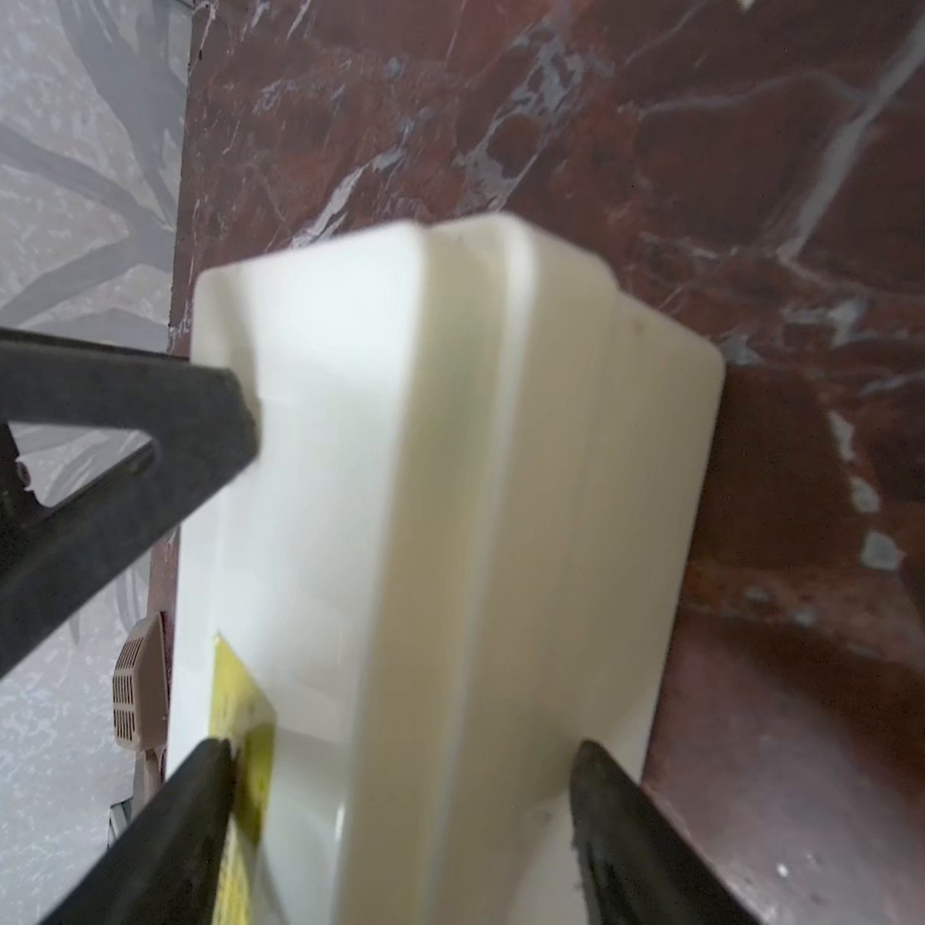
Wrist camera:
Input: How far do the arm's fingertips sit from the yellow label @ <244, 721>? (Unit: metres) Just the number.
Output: 0.029
